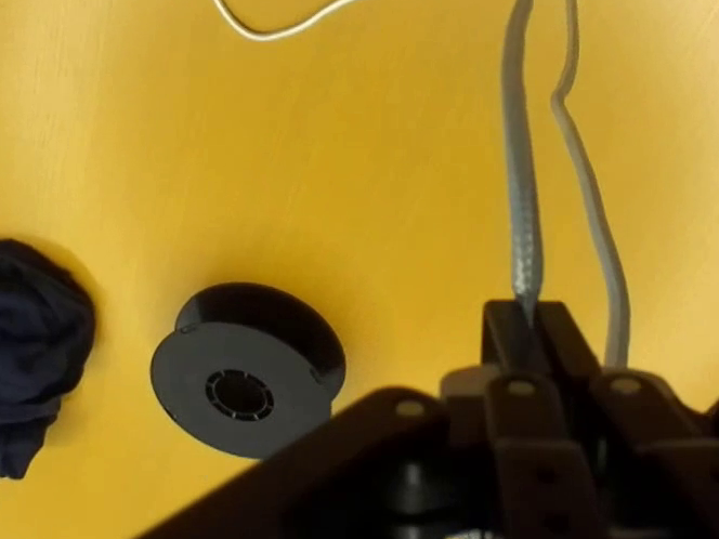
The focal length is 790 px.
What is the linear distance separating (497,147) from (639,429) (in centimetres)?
59.9

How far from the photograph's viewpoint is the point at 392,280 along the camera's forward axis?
31.84 inches

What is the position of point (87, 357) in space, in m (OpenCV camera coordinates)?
(-0.317, 0.103, 0.943)

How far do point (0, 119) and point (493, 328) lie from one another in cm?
76.5

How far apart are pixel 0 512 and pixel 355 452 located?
1.280 metres

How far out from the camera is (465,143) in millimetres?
699

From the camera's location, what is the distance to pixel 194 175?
0.786m

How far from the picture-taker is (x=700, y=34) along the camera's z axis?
59.7 cm

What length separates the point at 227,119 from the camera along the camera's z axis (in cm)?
73.9

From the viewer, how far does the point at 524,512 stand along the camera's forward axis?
0.298 feet

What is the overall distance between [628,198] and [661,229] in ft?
0.145

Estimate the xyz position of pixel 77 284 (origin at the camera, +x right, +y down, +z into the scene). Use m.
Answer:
(-0.317, 0.016, 0.906)

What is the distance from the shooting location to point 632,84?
2.075ft

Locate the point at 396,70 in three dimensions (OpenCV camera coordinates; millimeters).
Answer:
(32, -170, 673)

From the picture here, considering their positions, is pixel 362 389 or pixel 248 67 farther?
pixel 362 389

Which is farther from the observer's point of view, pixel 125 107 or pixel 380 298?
pixel 380 298

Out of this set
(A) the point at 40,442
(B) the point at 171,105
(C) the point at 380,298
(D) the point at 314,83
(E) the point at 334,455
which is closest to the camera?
(E) the point at 334,455

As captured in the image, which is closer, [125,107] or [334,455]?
[334,455]

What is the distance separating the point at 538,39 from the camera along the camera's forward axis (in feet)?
2.021

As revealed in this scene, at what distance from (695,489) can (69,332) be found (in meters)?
0.887

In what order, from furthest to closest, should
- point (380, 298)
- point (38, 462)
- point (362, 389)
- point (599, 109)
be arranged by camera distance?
point (38, 462) → point (362, 389) → point (380, 298) → point (599, 109)

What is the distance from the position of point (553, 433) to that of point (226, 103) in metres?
0.659

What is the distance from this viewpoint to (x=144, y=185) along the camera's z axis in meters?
0.806
